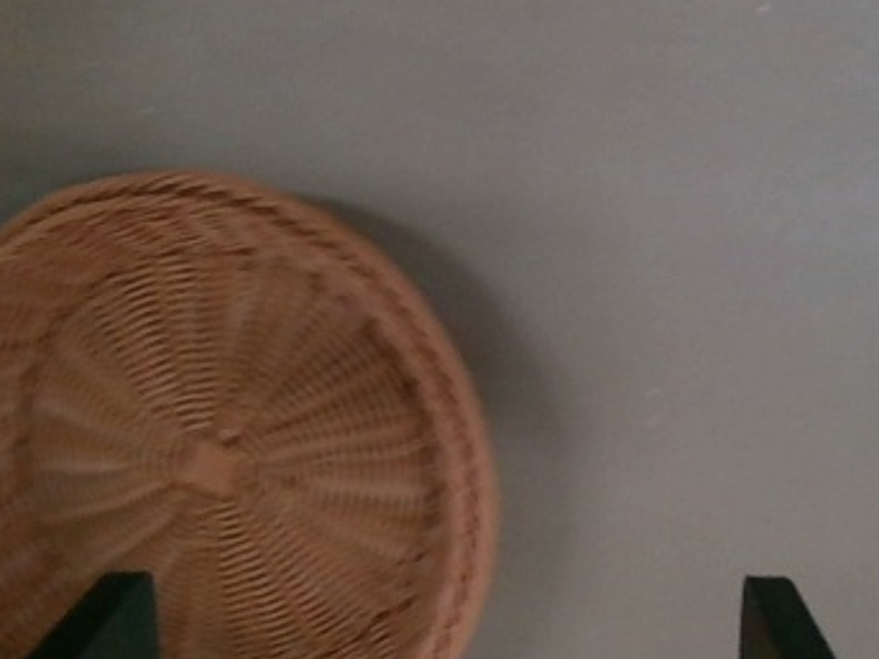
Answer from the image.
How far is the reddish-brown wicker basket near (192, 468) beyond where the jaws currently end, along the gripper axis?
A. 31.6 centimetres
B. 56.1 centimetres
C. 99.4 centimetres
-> A
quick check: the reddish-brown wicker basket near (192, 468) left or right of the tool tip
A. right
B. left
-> B
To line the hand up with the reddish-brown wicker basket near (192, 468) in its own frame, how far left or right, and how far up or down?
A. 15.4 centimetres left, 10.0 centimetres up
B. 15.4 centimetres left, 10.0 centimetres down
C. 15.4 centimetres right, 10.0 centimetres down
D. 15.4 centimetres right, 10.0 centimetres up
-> B
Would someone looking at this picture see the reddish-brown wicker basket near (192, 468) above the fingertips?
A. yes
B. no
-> A
